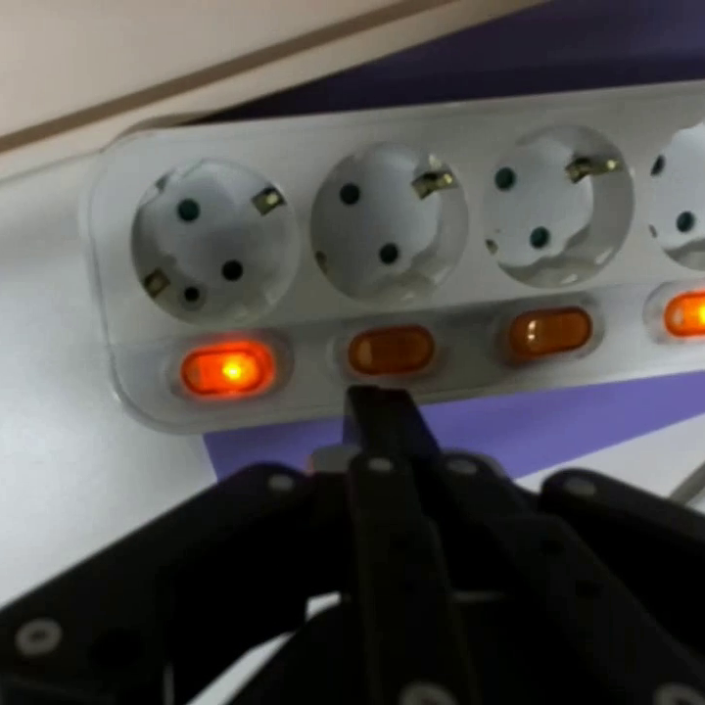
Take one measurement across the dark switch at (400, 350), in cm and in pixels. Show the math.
True span ≈ 2.3 cm
Edges: (346, 355), (435, 348)
Apparent span = √((435 − 346)² + (355 − 348)²) = 89 px
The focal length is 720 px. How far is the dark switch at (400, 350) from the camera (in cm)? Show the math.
Depth = focal length × true span ÷ apparent span = 720 × 2.3 ÷ 89 = 18.6 cm
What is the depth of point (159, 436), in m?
0.22
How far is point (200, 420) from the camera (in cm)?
17.9
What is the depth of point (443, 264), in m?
0.18
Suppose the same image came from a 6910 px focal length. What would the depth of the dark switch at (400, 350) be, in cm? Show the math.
Depth = focal length × true span ÷ apparent span = 6910 × 2.3 ÷ 89 = 178.6 cm
